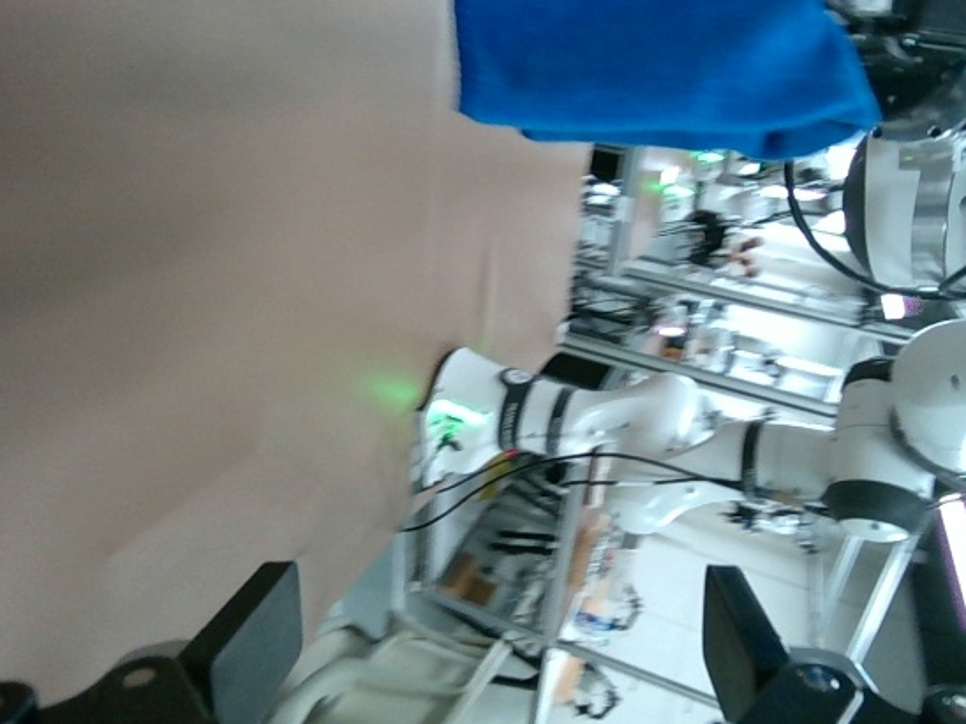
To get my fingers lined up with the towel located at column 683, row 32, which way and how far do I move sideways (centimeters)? Right by 5.9 centimetres.
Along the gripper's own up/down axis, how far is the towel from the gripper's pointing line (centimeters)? Up by 16.7 centimetres.
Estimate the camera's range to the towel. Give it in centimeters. 24.1 centimetres.
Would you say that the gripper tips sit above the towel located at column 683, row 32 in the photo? No.
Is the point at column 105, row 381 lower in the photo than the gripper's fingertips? No.
